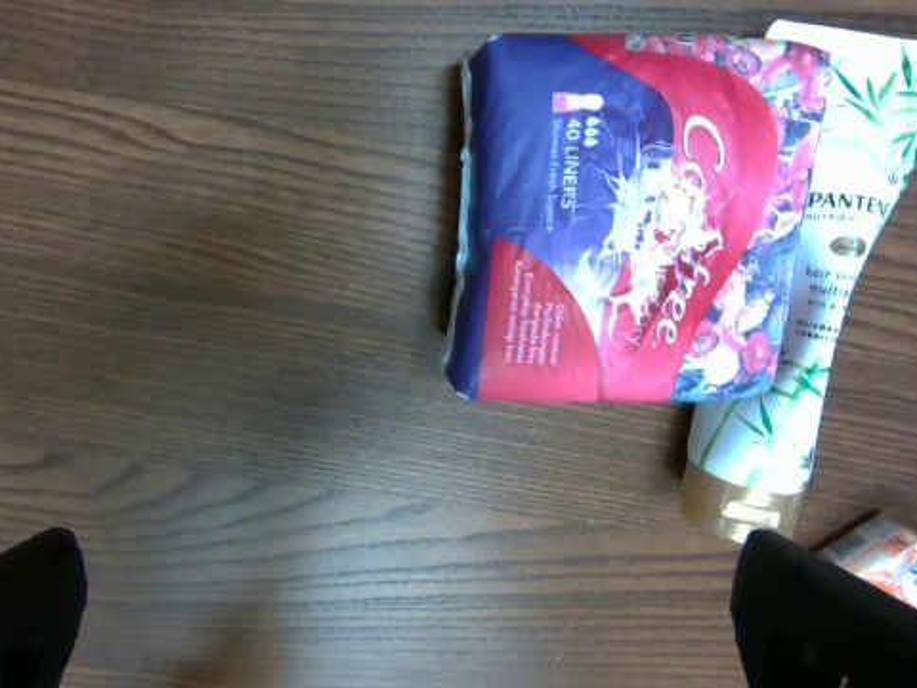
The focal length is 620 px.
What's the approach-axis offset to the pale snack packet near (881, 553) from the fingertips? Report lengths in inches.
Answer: 6.1
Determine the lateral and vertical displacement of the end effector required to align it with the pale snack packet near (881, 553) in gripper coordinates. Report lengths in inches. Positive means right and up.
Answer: 9.4, -6.0
